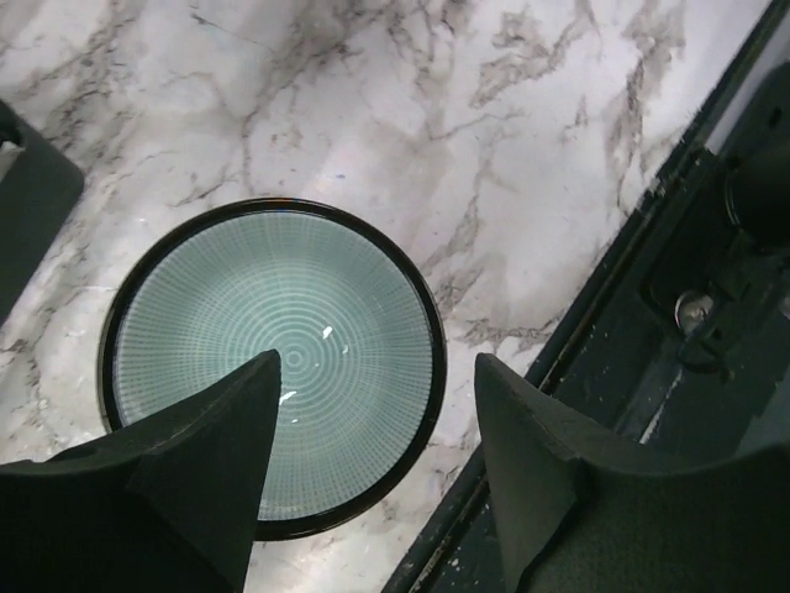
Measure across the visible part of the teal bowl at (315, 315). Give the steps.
Actual size ~ 12.2 cm
Edge pixels: (143, 256), (417, 459)
Size in pixels = sqrt((417 - 143)**2 + (459 - 256)**2) = 341 px
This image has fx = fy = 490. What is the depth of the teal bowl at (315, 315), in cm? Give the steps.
Depth = focal length * actual size / size in pixels = 490 * 12.2 / 341 = 17.5 cm
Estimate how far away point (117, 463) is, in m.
0.07
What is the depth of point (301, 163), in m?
0.25
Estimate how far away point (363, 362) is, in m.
0.20
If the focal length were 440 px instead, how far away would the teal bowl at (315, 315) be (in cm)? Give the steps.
Depth = focal length * actual size / size in pixels = 440 * 12.2 / 341 = 15.7 cm
